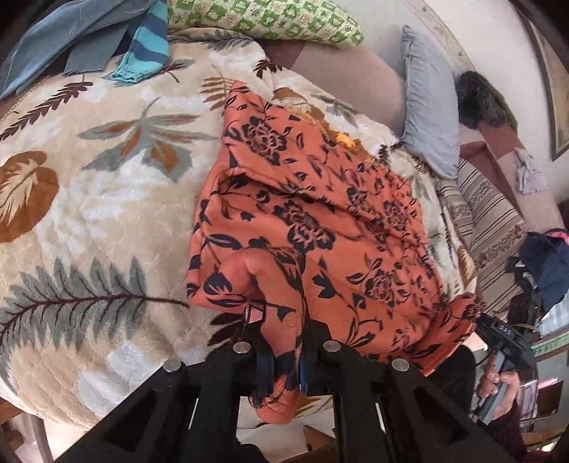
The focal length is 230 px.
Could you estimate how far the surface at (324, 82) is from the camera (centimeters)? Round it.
55
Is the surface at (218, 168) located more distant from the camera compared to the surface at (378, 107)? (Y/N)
N
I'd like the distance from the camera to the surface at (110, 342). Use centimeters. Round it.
12
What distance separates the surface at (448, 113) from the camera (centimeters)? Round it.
62
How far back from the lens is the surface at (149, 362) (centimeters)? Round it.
12
